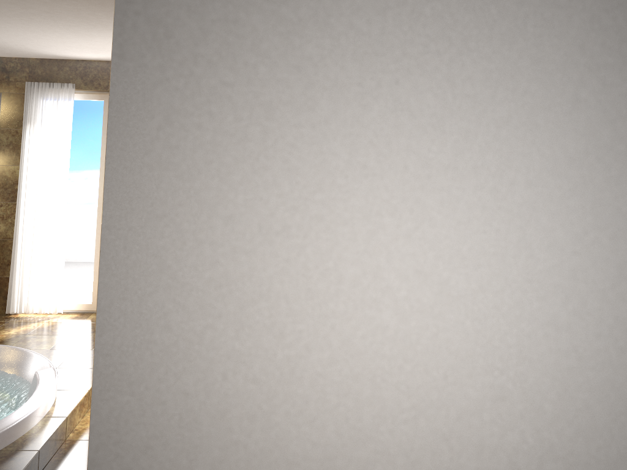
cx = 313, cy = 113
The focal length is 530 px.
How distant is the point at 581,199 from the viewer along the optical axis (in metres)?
1.56

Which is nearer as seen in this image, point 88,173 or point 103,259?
point 103,259

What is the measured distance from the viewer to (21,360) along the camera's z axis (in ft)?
12.0

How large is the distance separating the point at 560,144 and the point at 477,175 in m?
0.27

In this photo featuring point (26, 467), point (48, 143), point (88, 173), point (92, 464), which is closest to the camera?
point (92, 464)

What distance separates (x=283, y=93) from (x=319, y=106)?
0.11 meters

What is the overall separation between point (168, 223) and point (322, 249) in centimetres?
44

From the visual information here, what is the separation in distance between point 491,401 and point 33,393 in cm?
275

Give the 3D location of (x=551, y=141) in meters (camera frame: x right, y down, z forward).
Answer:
(0.70, 0.08, 1.56)

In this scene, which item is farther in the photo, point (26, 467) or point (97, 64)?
point (97, 64)

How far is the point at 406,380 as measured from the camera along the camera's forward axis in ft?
4.89

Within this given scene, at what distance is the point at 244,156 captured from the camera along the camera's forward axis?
1.51 metres

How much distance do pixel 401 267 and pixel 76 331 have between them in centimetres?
422

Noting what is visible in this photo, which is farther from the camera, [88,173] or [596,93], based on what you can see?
[88,173]

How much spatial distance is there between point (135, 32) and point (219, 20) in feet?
0.80

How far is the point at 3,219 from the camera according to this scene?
5.14m

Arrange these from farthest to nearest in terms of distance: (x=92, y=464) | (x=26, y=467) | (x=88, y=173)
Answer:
(x=88, y=173) > (x=26, y=467) > (x=92, y=464)

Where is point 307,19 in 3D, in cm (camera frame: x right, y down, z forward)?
(-2, -28, 155)

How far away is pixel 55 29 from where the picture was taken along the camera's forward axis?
3942 millimetres

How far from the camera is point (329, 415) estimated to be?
1.47 m

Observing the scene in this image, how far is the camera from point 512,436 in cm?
150

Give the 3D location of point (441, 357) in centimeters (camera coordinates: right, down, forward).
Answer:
(36, 69, 150)

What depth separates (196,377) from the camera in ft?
4.80
